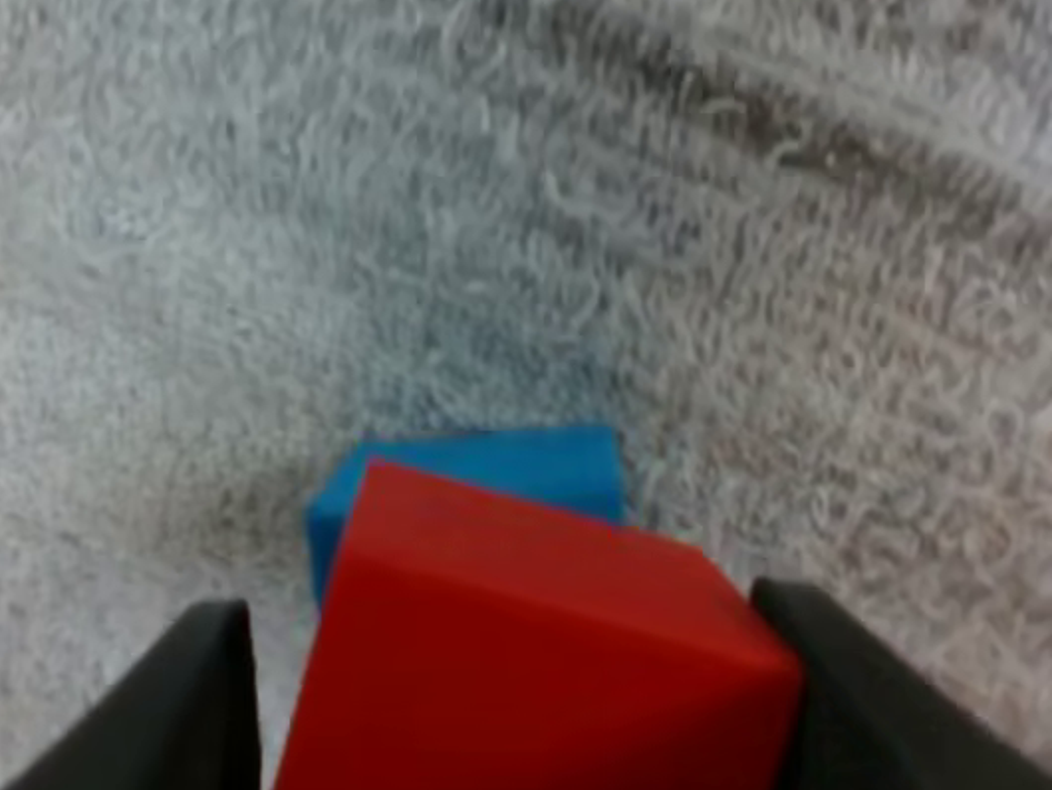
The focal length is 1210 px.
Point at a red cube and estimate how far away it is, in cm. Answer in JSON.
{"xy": [542, 691], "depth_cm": 10.2}
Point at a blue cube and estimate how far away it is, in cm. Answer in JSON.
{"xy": [564, 467], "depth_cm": 16.2}
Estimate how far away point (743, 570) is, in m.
0.182
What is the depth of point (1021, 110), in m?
0.165
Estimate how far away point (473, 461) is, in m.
0.170
